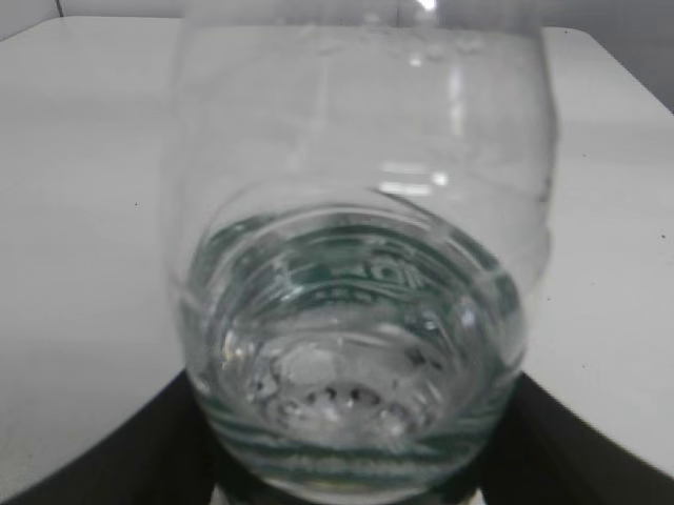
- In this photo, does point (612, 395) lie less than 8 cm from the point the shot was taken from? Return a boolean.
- False
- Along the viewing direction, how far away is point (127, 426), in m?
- 0.086 m
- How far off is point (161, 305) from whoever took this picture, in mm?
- 217 mm
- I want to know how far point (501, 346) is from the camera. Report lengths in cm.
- 20.0 cm
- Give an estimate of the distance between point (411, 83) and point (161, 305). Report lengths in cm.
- 29.1 cm
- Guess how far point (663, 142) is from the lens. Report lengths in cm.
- 33.3 cm
